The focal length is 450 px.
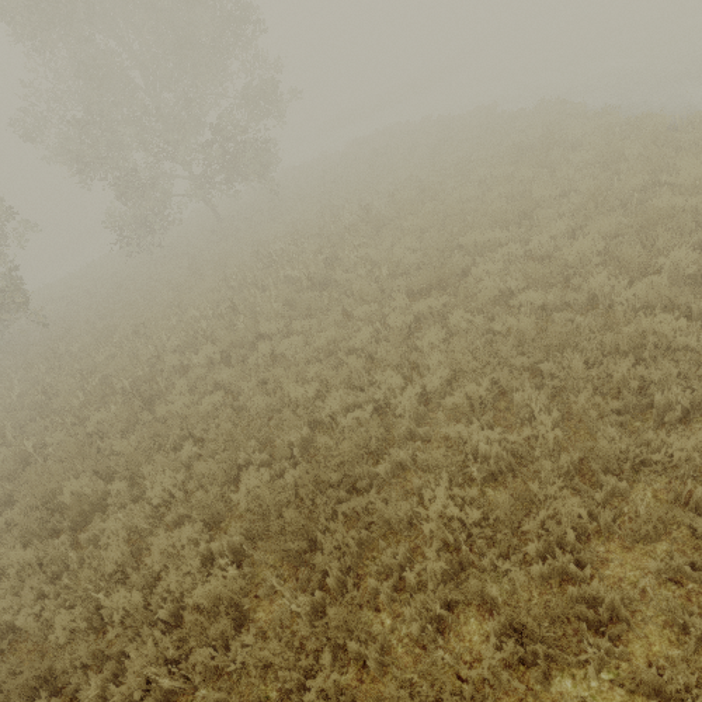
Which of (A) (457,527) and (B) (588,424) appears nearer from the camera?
(A) (457,527)

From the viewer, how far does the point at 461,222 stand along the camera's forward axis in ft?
37.4

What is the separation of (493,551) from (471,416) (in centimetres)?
196

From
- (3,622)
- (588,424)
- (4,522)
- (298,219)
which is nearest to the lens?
(588,424)

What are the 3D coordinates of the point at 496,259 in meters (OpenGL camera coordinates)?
(2.77, 1.72, -8.79)

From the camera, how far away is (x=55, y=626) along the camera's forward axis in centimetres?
499

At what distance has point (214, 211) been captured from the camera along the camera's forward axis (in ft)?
80.3

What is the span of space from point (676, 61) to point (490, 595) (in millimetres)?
22692

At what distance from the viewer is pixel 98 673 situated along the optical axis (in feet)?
15.7

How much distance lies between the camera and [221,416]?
7.83 metres

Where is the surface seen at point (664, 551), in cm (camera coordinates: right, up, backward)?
(271, -173, -377)

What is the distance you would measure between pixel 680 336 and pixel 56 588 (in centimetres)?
880

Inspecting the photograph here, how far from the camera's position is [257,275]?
544 inches

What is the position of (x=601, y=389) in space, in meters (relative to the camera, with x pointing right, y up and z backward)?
(3.02, -0.48, -5.43)

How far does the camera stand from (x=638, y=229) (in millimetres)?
7536

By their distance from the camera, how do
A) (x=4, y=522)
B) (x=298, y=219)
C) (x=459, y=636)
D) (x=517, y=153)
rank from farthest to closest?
(x=298, y=219)
(x=517, y=153)
(x=4, y=522)
(x=459, y=636)

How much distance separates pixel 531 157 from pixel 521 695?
1293cm

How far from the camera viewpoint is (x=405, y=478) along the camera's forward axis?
5493mm

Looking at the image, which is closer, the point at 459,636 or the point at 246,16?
the point at 459,636

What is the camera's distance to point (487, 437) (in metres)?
5.24

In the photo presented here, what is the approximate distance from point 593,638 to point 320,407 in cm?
458

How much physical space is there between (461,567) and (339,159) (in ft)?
87.3

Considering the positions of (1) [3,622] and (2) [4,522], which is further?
(2) [4,522]
